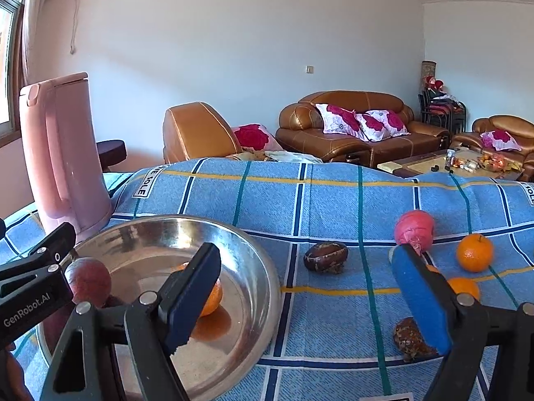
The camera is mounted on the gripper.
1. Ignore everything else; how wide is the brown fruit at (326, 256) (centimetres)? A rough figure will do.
4
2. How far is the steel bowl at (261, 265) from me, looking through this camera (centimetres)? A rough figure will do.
21
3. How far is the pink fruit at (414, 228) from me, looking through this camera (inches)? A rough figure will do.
10
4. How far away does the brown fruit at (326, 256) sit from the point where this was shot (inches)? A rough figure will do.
9
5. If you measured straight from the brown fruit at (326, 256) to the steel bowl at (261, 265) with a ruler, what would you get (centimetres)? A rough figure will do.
6
